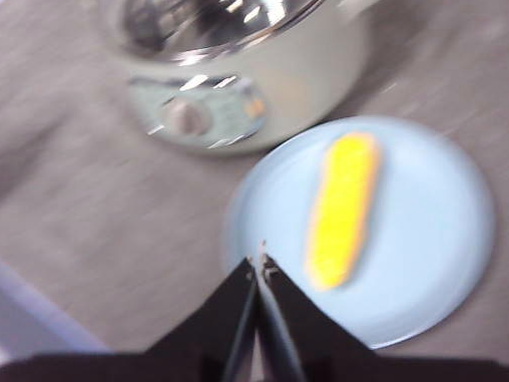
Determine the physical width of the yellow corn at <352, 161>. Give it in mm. About 41mm
